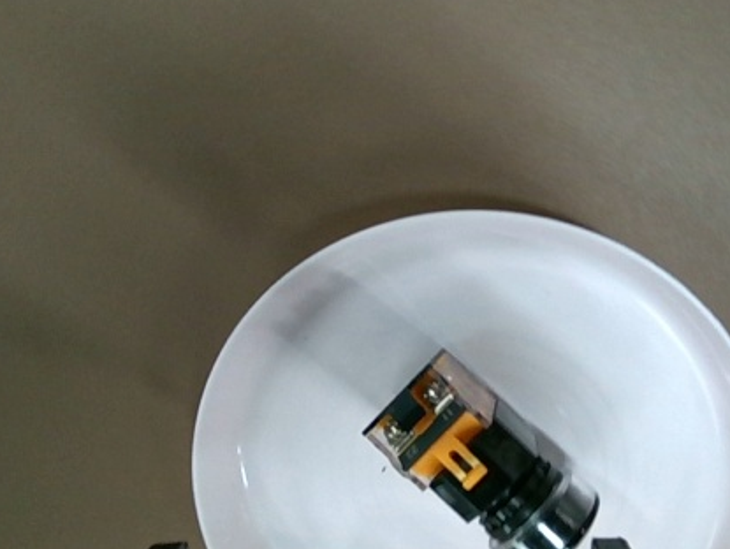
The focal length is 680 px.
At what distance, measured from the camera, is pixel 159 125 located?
225 mm

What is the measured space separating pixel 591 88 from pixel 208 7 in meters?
0.12

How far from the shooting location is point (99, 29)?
22.3 cm

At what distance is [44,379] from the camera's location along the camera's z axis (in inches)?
9.95

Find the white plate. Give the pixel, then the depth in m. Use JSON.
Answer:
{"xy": [641, 336], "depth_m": 0.203}

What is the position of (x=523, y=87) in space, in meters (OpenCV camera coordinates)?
(0.047, -0.056, 0.201)

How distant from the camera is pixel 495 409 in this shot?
0.662 ft

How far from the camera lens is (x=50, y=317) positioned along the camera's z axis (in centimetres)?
24.7

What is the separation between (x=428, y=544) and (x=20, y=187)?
184 mm

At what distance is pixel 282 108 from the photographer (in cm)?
21.6

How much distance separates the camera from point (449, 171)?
210 millimetres

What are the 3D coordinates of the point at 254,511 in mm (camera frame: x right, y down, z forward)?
(-38, 83, 239)

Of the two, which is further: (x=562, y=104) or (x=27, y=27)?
(x=27, y=27)

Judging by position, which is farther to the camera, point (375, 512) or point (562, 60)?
point (375, 512)

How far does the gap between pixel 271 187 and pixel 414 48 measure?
6.2 cm

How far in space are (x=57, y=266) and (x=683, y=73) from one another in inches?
8.29

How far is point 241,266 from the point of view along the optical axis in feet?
0.75
